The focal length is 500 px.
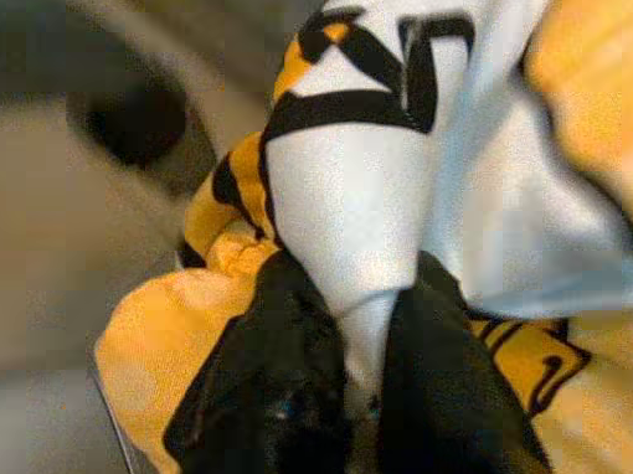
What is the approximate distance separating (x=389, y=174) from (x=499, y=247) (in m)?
0.034

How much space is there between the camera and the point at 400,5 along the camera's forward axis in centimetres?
8.5

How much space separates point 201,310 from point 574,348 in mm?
79

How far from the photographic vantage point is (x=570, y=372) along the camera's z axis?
0.110 metres

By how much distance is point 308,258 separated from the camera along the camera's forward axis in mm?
72

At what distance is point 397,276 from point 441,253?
0.032m

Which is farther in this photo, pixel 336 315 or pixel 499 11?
pixel 499 11

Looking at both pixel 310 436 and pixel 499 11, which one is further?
pixel 499 11

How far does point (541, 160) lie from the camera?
0.296 feet

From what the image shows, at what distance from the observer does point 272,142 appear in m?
0.077

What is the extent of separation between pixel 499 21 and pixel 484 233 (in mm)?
40

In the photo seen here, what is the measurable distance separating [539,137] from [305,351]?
6.1cm

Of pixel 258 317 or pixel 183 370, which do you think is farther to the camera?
pixel 183 370

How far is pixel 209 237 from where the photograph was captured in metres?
0.131

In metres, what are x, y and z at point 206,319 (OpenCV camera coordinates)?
(-0.021, 0.016, 0.097)

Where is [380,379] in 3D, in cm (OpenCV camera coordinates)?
(0.9, 2.0, 6.9)

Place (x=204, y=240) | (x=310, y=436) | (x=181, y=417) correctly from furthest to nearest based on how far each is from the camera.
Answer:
(x=204, y=240) > (x=181, y=417) > (x=310, y=436)

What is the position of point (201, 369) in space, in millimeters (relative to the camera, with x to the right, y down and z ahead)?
(-22, 25, 95)

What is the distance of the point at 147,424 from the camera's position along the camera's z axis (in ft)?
0.318

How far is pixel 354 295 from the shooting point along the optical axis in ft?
0.223

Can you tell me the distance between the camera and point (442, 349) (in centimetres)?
6.3

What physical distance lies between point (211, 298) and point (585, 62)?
0.084m

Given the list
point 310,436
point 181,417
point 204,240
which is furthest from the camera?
point 204,240
